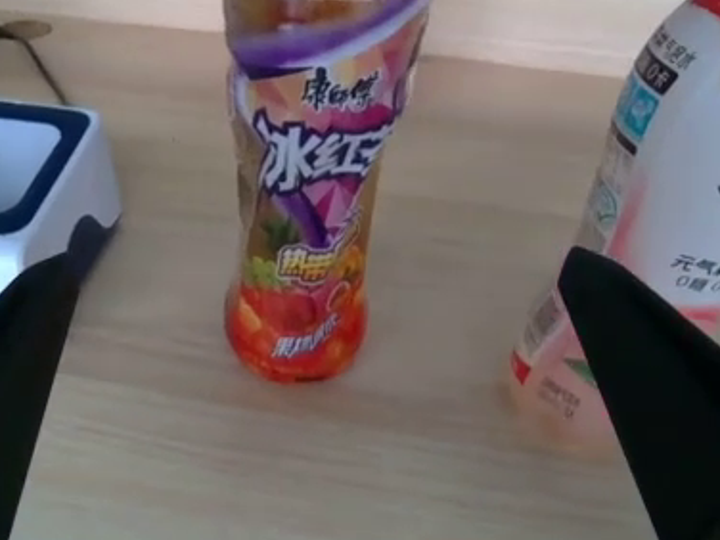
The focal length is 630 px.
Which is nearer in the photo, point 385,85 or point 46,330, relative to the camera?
point 46,330

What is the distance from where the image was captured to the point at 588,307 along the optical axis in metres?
0.119

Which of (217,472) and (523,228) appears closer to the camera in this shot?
(217,472)

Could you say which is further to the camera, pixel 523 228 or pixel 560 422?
pixel 523 228

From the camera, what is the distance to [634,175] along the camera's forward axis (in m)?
0.206

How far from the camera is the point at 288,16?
0.167m

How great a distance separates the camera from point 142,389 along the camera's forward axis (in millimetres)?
277

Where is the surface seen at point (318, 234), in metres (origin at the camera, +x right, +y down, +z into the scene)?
(-0.016, -0.012, 0.222)

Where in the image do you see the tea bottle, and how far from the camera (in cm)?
[322,163], 19.9 cm

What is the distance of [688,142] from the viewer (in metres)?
0.187

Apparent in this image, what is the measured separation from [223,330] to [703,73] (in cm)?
22.1

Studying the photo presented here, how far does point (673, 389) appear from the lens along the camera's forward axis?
0.097 m

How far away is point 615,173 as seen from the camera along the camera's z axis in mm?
215

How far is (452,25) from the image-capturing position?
1.843 ft

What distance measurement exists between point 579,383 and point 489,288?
0.390 feet

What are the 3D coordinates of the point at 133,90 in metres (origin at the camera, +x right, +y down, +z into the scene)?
(-0.182, -0.142, 0.484)

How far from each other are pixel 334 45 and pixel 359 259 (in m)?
0.100

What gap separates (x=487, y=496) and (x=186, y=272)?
0.617 ft
